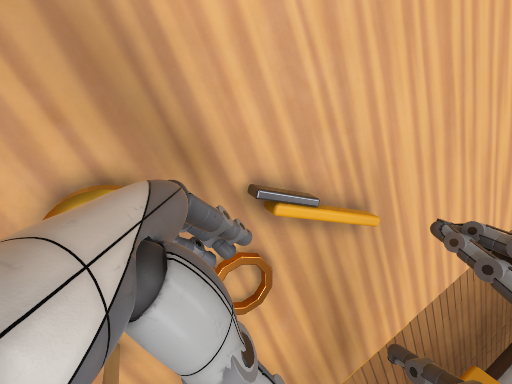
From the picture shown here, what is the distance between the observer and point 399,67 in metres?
0.400

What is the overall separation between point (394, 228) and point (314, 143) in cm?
25.9

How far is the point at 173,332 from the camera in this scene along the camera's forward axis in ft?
0.261

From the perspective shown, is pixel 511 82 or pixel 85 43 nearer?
pixel 85 43

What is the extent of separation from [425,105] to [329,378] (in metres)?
0.555

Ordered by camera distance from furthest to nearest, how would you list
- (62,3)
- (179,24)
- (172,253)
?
(179,24) → (62,3) → (172,253)

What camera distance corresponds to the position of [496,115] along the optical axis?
53.9 cm

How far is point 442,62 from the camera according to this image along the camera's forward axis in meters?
0.434

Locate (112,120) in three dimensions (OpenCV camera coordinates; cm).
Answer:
(-14.3, -7.1, 26.5)

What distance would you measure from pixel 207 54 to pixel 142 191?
0.768 ft

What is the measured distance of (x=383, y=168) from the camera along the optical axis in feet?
1.457

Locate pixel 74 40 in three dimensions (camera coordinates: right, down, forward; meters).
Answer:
(-0.162, -0.135, 0.236)

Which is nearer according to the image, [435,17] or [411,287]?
[435,17]

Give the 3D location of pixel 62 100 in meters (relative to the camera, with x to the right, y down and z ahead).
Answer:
(-0.178, -0.084, 0.244)

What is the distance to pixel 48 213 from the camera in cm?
23.9

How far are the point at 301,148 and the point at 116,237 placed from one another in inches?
12.54

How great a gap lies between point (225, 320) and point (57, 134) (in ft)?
0.843

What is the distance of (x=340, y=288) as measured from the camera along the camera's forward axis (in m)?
0.482

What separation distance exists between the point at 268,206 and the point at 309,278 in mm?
172

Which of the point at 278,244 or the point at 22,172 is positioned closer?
the point at 22,172

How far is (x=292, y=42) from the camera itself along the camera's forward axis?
0.320 m

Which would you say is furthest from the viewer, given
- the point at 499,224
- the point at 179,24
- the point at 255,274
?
the point at 499,224

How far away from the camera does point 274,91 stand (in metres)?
0.327
